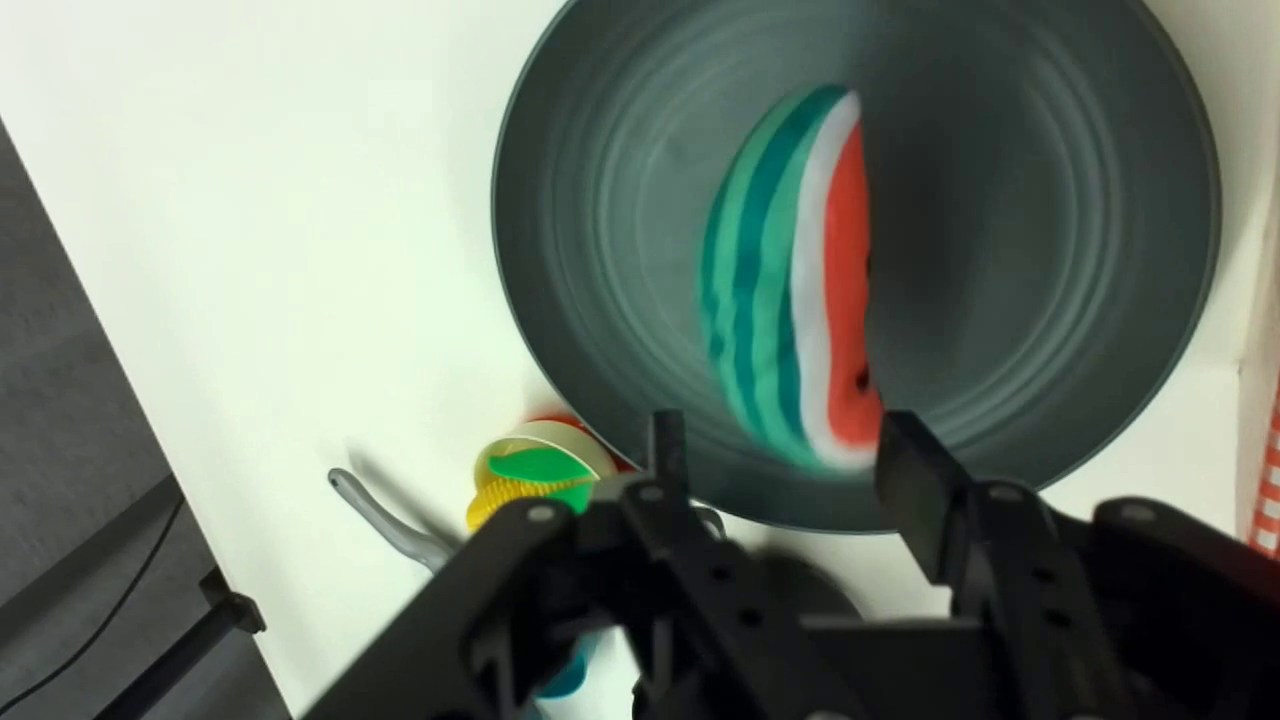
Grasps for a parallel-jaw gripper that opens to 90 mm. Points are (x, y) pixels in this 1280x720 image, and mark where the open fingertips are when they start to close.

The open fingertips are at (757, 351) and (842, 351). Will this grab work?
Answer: No

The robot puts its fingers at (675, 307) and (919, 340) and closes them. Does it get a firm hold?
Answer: Yes

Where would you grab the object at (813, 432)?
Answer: [[676, 292], [910, 281]]

